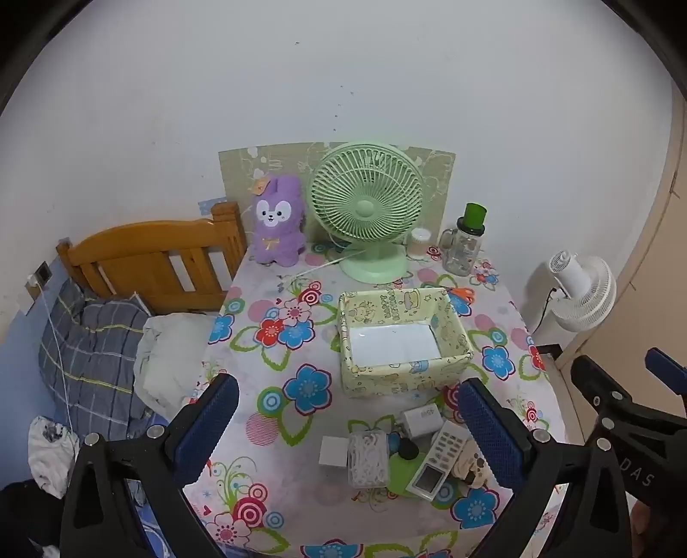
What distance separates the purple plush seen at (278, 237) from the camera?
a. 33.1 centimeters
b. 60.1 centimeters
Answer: b. 60.1 centimeters
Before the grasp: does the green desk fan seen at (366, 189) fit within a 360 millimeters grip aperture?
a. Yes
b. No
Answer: a. Yes
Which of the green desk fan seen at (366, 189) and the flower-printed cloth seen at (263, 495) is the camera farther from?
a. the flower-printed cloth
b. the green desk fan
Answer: b. the green desk fan
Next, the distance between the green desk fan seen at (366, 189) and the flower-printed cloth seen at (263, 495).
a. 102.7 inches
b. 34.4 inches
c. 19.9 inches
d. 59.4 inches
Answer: c. 19.9 inches
